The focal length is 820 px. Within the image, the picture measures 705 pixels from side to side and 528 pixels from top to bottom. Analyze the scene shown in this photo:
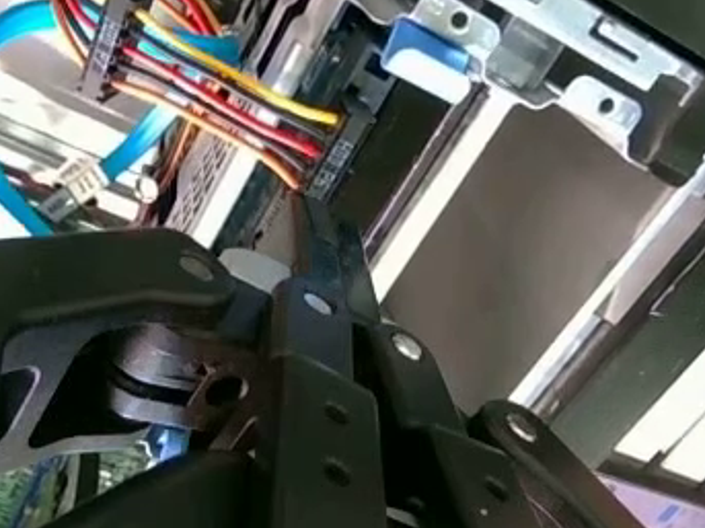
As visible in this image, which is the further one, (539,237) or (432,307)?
(432,307)

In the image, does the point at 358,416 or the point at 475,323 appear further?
the point at 475,323

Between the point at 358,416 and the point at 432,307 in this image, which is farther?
the point at 432,307

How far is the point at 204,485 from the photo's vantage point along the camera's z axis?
0.08 metres

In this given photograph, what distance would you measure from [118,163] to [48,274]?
0.18 metres

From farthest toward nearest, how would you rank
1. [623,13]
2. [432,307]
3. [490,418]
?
[432,307]
[623,13]
[490,418]

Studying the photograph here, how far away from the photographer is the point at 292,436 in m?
0.09

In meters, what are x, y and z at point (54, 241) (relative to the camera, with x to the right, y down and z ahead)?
(-0.037, -0.003, 0.099)

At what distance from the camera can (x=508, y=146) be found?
283mm

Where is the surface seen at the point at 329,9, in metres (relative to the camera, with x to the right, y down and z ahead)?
(-0.005, -0.051, 0.167)

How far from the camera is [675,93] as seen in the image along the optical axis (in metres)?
0.16

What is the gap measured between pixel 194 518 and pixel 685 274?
0.421 feet

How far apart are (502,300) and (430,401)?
0.14 meters

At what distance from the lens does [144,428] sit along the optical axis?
109 mm

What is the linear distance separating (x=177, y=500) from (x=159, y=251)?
0.04 meters

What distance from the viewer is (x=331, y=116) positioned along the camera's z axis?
0.16 m

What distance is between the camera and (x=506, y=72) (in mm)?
168

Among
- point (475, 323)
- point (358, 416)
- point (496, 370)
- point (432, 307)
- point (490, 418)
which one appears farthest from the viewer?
point (432, 307)

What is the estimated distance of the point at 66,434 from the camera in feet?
0.34

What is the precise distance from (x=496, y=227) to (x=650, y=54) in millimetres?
119

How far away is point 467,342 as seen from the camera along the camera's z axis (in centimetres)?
25.9

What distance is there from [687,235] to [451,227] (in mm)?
130

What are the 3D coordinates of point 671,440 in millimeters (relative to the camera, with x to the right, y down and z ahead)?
(167, 94, 449)
